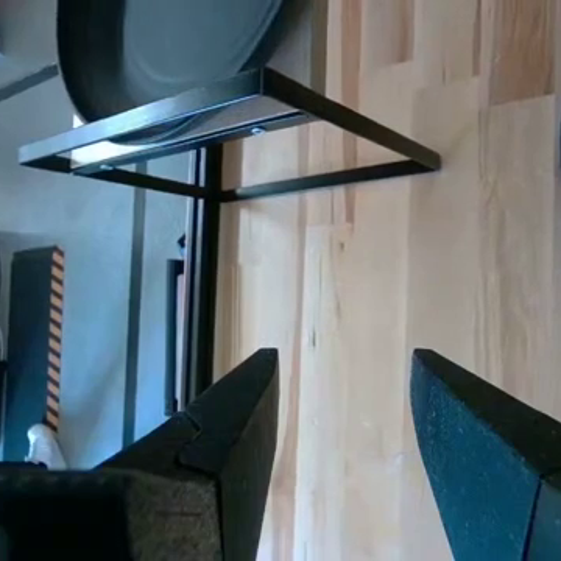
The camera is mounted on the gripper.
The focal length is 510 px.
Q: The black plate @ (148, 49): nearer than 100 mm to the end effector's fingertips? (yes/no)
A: no
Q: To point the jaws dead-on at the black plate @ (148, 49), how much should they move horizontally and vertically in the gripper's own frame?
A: 100 mm to the left / 84 mm up
